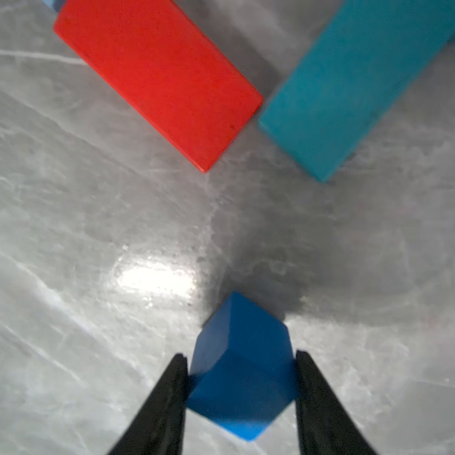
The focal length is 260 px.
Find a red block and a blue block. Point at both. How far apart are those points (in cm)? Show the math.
Red block: pixel (158, 79), depth ≈ 7.9 cm
Blue block: pixel (242, 334), depth ≈ 8.6 cm
Gap in the image plane ≈ 8.1 cm
Depth gap = 8.6 - 7.9 = 0.7 cm
Distance = √(gap in the image plane² + depth gap²) = √(8.1² + 0.7²) = 8.1 cm
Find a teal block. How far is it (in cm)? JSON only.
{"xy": [359, 79], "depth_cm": 7.8}
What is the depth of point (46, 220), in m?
0.107
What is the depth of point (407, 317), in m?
0.111
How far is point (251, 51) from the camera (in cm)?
8.8
